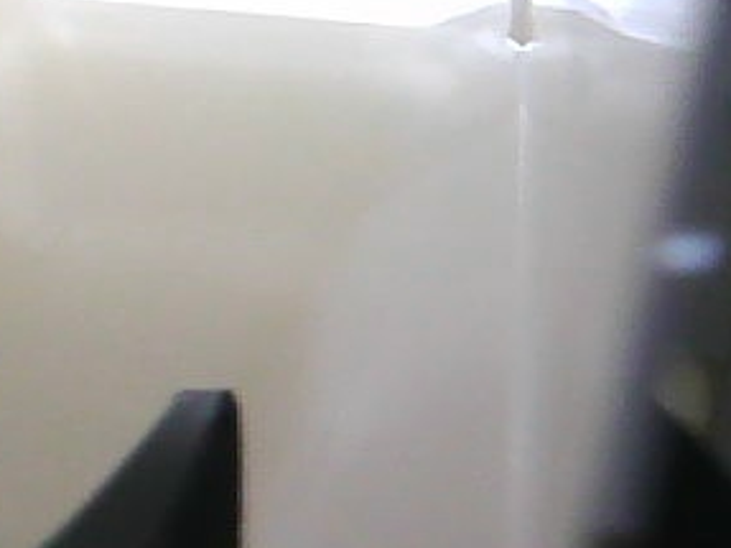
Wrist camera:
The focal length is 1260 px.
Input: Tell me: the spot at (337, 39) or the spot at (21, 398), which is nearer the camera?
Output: the spot at (21, 398)
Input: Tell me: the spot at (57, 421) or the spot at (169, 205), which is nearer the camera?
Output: the spot at (57, 421)
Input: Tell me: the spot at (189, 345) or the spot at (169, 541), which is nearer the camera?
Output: the spot at (169, 541)
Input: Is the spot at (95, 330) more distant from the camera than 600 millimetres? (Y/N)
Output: N
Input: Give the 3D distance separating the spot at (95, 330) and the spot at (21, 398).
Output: 30 millimetres
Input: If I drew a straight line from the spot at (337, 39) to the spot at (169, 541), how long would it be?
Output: 505 millimetres
